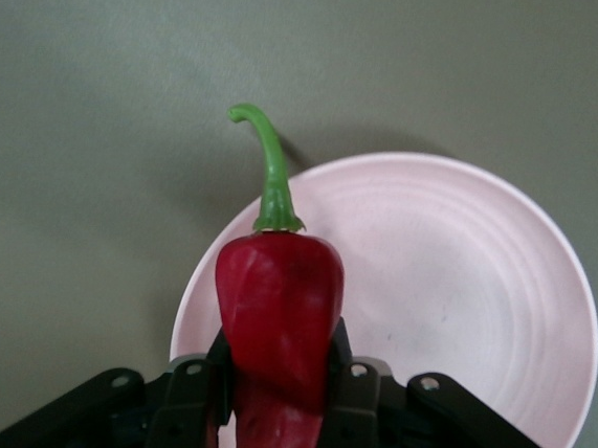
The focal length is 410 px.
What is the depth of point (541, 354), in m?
0.201
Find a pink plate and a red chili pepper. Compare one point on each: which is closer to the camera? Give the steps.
Pink plate: at (468, 290), depth ≈ 20.2 cm
Red chili pepper: at (280, 277), depth ≈ 11.7 cm
Comparison: 11.7 < 20.2
Closer to the camera: red chili pepper
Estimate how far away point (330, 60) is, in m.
0.195
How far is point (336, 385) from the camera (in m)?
0.111
